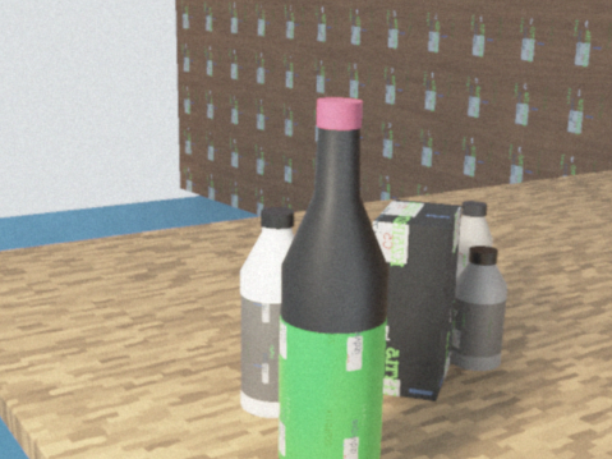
Which is more close to camera, the spot at pixel column 326, row 123 or the box at column 419, row 294? Use a full sentence. Comparing the spot at pixel column 326, row 123 with the box at column 419, row 294, the nearer to the camera is the spot at pixel column 326, row 123.
Which is more close to camera, the spot at pixel column 262, row 444 or the bottle at column 332, row 339? Use a full sentence. Comparing the spot at pixel column 262, row 444 with the bottle at column 332, row 339, the nearer to the camera is the bottle at column 332, row 339.
Which is more close to camera, the spot at pixel column 445, row 223 or the spot at pixel column 355, row 123? Use a full sentence. Comparing the spot at pixel column 445, row 223 with the spot at pixel column 355, row 123, the nearer to the camera is the spot at pixel column 355, row 123.
Which is more close to camera, the spot at pixel column 466, row 302 or the spot at pixel column 332, row 446? Use a full sentence. Comparing the spot at pixel column 466, row 302 with the spot at pixel column 332, row 446, the nearer to the camera is the spot at pixel column 332, row 446.
